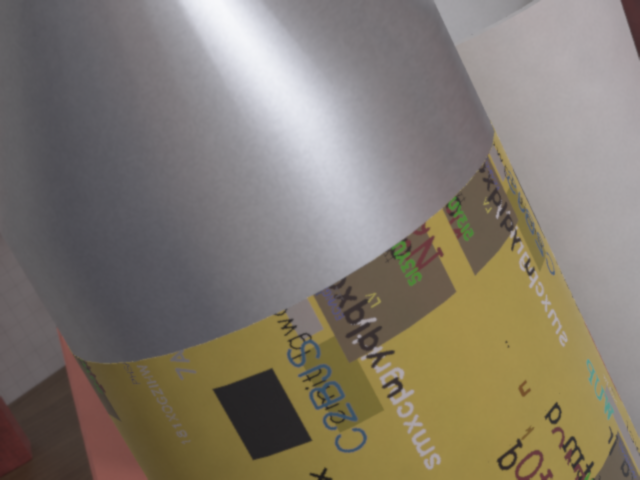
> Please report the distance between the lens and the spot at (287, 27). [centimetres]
Around 17.6 cm.
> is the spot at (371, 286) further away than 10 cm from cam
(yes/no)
Yes.
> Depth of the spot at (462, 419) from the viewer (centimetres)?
Around 18.6 cm.
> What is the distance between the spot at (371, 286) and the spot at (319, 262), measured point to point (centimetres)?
Around 0.8 cm.
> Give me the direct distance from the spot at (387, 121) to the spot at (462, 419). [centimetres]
Around 4.0 cm.
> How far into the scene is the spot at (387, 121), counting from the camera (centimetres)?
Around 17.8 cm.
